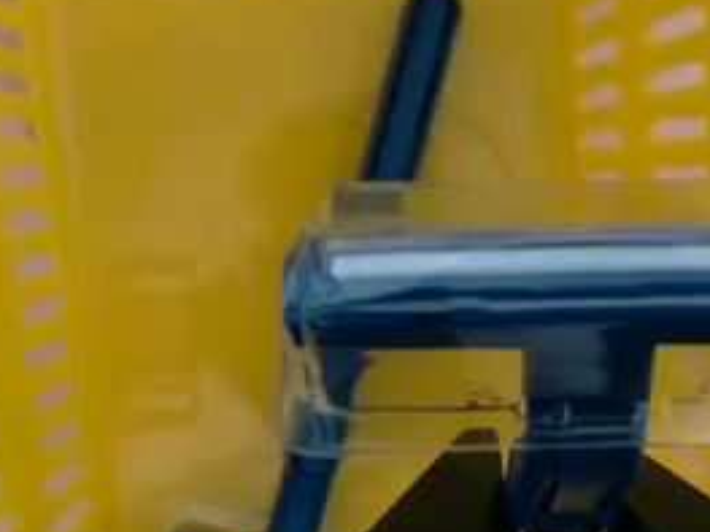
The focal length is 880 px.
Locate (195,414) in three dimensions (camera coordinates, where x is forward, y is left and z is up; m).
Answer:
(0.162, 0.028, -0.027)

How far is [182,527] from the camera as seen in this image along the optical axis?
0.538ft

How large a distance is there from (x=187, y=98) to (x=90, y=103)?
16 millimetres

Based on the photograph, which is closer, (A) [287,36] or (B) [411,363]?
(B) [411,363]

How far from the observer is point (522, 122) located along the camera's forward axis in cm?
15.7

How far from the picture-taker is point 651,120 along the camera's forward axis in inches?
4.94

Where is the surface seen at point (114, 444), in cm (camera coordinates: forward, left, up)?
(16.2, 4.3, -3.2)

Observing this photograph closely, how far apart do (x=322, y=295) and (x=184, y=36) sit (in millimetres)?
105

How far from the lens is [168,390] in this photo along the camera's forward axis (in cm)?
16.1

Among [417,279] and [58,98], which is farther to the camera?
[58,98]

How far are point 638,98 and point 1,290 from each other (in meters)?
0.098

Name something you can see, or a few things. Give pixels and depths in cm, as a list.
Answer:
- dark blue razor (597, 287): 6.0 cm

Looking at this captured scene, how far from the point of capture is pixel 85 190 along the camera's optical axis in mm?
158

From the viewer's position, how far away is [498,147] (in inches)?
6.20

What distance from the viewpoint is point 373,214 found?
0.070m

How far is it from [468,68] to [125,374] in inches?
3.21

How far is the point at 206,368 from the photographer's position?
16.1 cm

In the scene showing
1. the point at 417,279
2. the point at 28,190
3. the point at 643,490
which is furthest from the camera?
the point at 28,190
